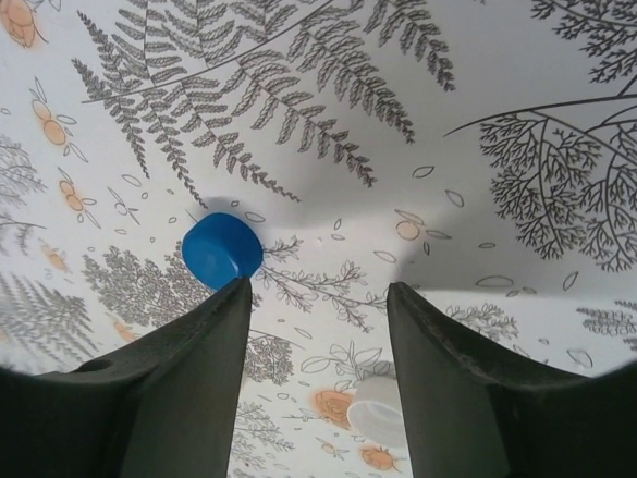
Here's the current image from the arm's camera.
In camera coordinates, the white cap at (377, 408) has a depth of 7 inches.
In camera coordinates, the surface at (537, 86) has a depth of 4 inches.
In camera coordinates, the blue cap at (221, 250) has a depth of 6 inches.
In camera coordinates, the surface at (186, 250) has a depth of 7 inches.
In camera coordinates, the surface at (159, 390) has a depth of 3 inches.
